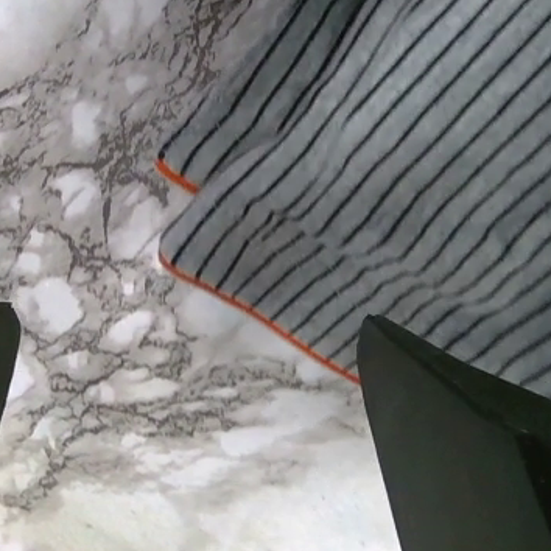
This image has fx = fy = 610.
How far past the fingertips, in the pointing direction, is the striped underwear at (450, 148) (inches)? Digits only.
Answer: 1.5
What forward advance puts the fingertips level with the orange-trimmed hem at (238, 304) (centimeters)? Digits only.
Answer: 3.0
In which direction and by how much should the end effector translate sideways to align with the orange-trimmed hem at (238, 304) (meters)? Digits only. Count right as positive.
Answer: +0.019
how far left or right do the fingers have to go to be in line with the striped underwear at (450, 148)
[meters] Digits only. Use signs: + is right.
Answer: +0.070
